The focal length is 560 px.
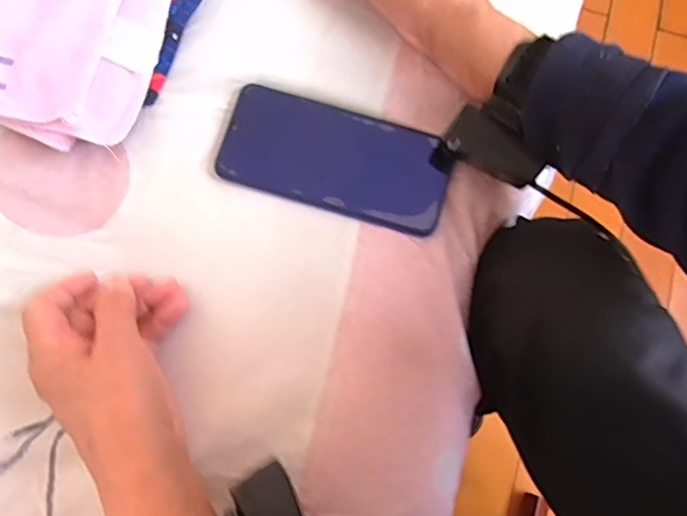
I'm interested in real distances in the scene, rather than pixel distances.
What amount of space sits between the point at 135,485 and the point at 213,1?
1.144 ft

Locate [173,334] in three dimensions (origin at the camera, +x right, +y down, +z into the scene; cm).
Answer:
(-11.0, 4.9, 36.5)

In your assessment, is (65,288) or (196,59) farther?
(196,59)

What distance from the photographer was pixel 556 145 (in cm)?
36.3

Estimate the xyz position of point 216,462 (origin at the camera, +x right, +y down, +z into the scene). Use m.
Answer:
(-0.079, 0.127, 0.348)

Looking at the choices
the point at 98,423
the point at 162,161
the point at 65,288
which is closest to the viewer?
the point at 98,423

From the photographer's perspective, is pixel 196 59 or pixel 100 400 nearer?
pixel 100 400

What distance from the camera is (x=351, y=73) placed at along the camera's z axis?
0.412 meters

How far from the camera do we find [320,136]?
1.321 ft

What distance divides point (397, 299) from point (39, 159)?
0.910ft

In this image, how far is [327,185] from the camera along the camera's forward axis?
1.298 feet

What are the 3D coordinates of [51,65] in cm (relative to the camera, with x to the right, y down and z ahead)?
(-20.0, -13.3, 38.6)

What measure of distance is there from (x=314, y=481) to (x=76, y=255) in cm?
22.3

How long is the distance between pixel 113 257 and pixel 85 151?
8.3 cm

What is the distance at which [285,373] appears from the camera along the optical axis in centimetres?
36.2

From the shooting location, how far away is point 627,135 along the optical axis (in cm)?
32.8

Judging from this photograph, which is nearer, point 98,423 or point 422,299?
point 98,423

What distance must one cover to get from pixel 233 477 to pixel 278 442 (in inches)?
1.33

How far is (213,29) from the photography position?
0.429m

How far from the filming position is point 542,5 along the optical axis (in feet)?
1.660

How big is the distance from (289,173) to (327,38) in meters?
0.111

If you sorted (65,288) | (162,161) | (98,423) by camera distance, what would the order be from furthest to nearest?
(162,161), (65,288), (98,423)

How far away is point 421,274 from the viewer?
39.4 centimetres
